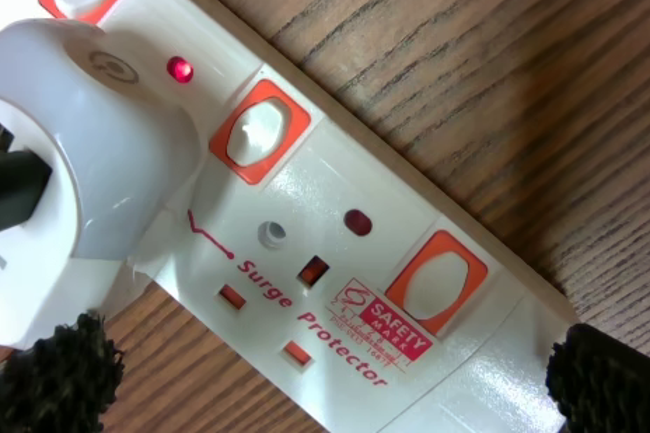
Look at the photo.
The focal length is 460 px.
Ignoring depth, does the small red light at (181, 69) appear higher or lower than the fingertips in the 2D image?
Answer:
higher
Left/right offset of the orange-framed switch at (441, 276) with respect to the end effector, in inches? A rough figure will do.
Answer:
right: 1 inch
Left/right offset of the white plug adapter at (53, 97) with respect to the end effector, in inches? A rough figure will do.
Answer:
left: 2 inches
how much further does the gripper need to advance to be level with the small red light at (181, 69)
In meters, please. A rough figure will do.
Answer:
about 0.04 meters
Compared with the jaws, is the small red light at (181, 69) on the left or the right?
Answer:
left
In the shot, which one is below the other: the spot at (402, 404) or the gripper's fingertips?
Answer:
the spot at (402, 404)
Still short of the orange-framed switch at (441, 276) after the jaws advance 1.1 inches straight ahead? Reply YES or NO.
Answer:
NO
